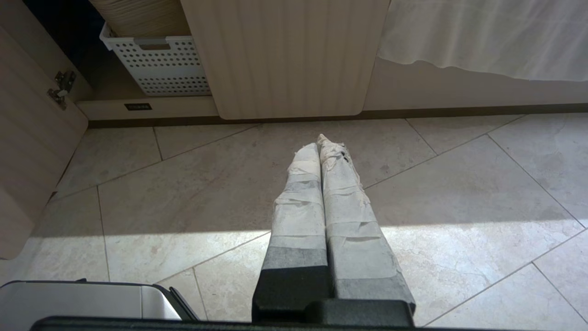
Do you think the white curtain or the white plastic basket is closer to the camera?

the white curtain

